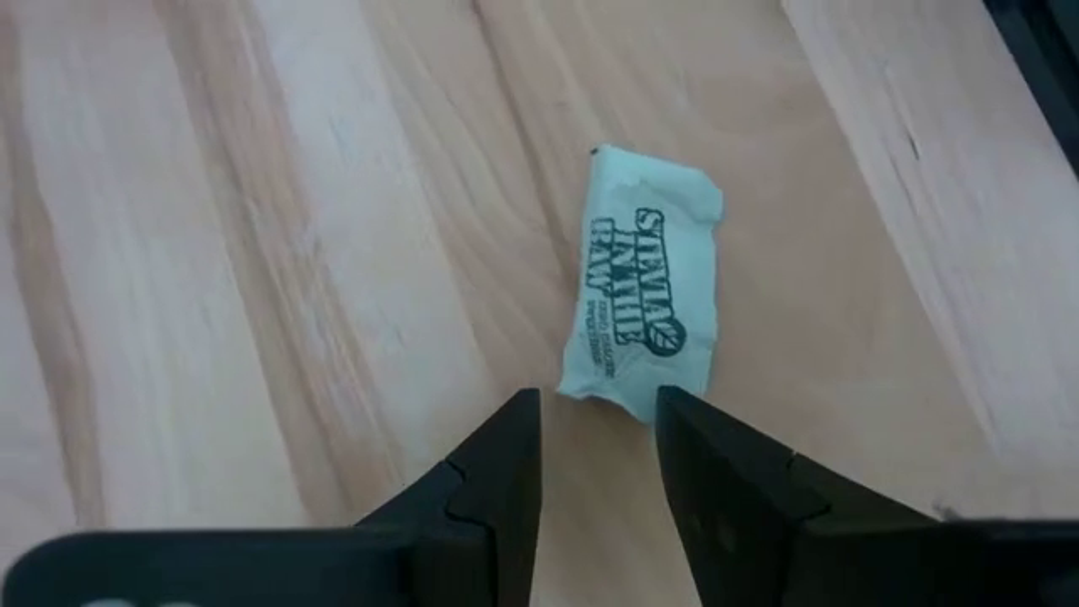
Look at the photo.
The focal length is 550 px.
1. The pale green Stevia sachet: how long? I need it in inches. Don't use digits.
Two inches
